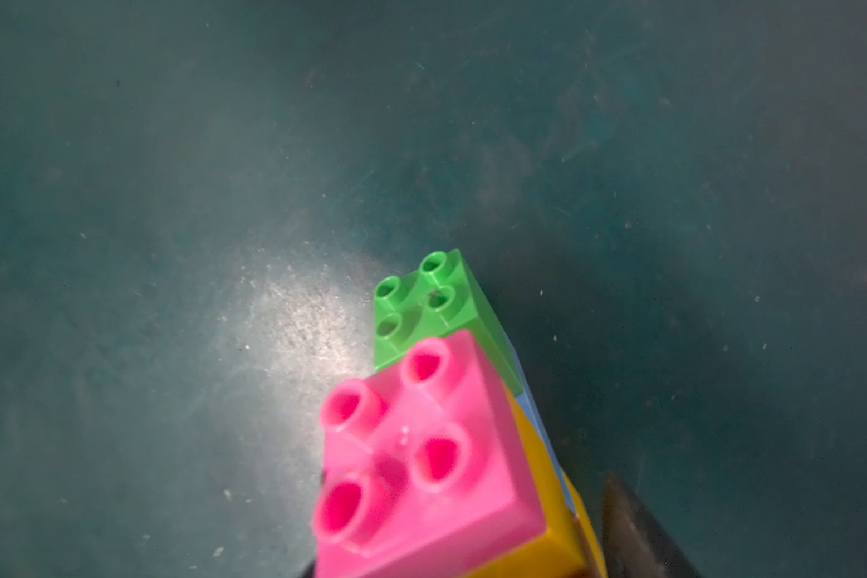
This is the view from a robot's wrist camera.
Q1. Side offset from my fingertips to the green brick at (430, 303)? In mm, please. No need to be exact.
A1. 17 mm to the left

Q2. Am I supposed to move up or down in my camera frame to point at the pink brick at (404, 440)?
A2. up

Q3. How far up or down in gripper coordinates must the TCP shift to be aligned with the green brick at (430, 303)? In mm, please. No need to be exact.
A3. 35 mm up

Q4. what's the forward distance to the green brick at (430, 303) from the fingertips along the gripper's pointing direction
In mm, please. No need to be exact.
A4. 33 mm

